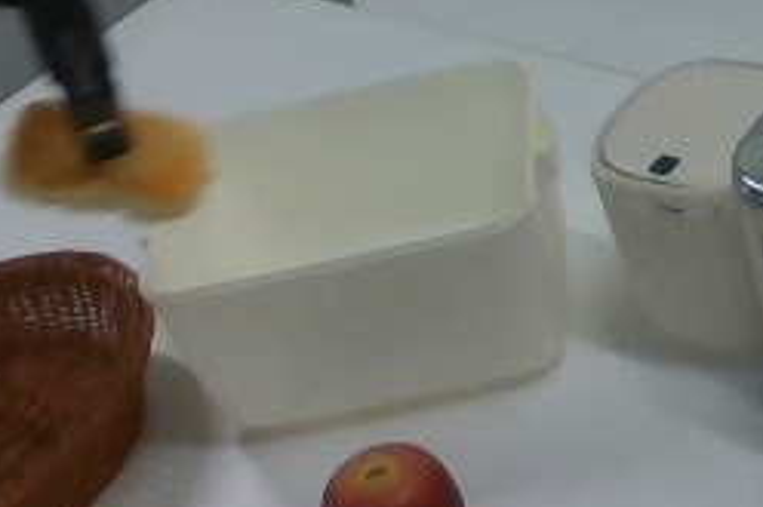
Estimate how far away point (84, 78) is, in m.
0.938
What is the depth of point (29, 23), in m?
0.955
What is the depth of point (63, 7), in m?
0.932
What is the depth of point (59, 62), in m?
0.959
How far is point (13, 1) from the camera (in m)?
0.924
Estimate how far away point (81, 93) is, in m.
0.937
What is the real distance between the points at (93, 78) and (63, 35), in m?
0.027
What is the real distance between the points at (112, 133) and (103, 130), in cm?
0.6
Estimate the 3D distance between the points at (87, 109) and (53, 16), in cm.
5.4
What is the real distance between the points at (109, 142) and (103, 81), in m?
0.090
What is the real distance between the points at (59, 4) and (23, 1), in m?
0.017
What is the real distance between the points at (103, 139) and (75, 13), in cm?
10.2
